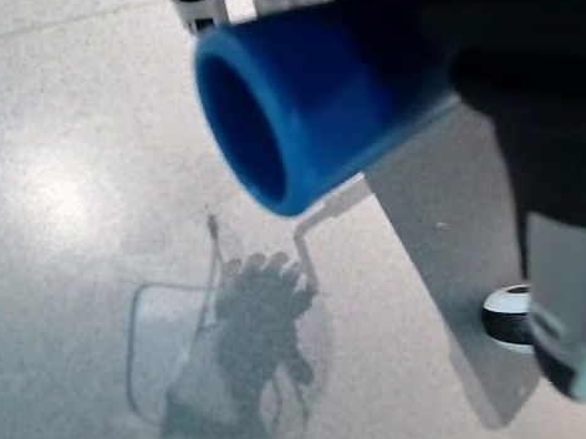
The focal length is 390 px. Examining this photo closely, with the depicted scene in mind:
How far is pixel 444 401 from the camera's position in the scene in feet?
1.35

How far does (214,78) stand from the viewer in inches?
3.30

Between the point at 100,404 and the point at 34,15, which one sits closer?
the point at 100,404

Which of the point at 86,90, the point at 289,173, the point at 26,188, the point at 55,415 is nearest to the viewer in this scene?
the point at 289,173

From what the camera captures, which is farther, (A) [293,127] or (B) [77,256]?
(B) [77,256]

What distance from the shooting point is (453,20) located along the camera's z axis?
0.198ft

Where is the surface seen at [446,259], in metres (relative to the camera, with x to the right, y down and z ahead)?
(0.187, 0.049, 0.458)

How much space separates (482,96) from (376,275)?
372 mm

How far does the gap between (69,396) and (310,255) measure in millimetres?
233

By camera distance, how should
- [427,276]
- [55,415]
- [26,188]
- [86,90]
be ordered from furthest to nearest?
[427,276] > [86,90] > [26,188] > [55,415]

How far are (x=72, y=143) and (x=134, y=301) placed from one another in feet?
0.50

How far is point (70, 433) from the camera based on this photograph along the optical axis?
314 mm

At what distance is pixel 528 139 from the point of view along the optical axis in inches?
2.89

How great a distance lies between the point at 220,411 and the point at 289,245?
16.3 centimetres

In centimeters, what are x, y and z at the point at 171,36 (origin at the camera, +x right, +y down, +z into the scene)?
(-12.5, -19.0, 42.3)

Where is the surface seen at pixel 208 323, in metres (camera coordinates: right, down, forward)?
(-0.076, 0.095, 0.361)

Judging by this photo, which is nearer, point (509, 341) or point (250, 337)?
point (250, 337)

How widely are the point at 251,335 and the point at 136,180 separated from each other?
0.587 ft

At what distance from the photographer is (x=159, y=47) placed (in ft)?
1.36

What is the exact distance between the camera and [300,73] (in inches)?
2.99

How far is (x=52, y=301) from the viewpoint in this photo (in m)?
0.33

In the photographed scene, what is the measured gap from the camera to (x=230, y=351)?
0.36 metres

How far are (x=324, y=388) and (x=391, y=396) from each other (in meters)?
0.08
